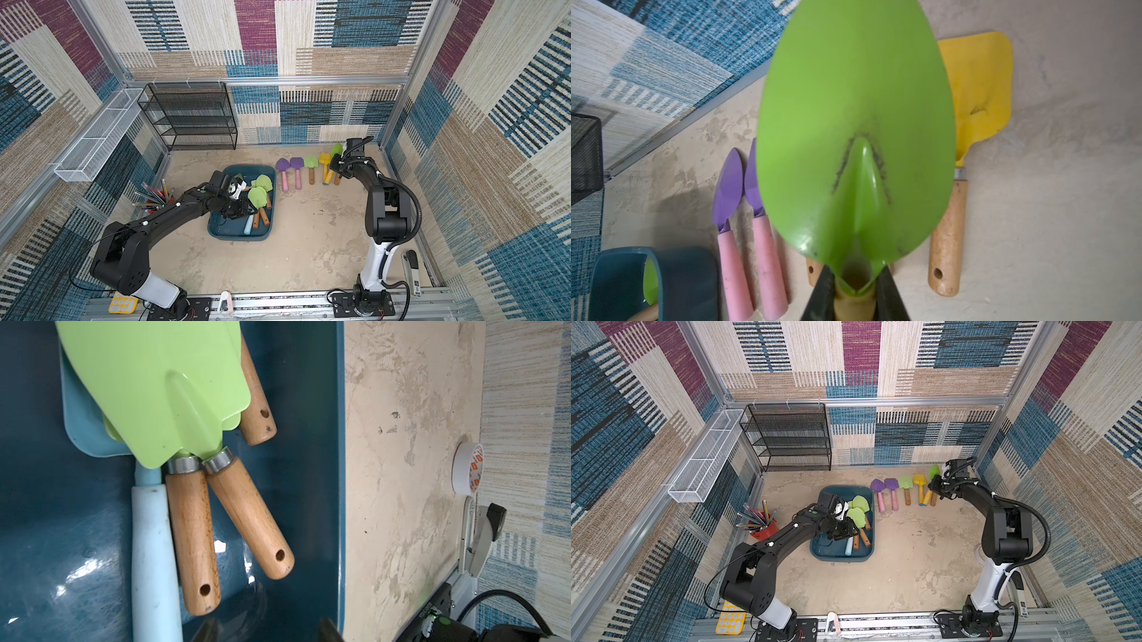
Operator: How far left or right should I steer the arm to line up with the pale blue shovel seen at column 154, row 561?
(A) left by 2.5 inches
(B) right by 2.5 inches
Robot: A
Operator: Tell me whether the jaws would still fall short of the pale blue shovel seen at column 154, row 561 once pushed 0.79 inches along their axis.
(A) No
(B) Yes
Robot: B
